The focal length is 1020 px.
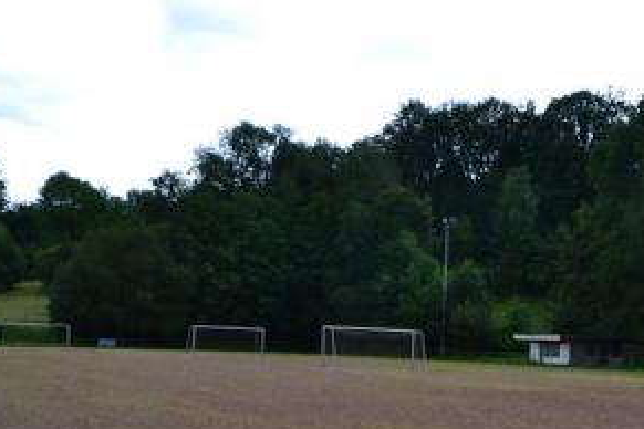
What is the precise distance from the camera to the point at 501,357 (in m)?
71.9

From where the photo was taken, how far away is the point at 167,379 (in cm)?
3263

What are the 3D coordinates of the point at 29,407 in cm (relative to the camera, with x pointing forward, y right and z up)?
(2131, -596, -399)

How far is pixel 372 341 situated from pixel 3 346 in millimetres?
25183

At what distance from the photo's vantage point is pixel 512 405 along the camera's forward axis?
24.7 meters

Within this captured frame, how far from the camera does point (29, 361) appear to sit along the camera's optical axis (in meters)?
43.6

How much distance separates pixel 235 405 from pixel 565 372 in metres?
31.5

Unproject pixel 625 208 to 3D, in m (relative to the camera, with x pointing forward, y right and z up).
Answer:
(77.45, 23.46, 0.48)

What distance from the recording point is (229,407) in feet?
73.4

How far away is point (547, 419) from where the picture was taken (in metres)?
21.0

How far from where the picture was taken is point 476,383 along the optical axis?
35.1 m

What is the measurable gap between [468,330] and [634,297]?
12.0 m

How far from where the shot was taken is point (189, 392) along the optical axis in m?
26.9

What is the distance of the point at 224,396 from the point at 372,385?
23.8 feet

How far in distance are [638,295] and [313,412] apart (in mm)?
51503

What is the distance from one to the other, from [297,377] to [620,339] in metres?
39.6

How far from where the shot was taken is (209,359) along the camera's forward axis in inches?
2102

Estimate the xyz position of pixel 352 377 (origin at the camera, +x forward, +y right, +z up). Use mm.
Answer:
(37043, 1129, -5957)
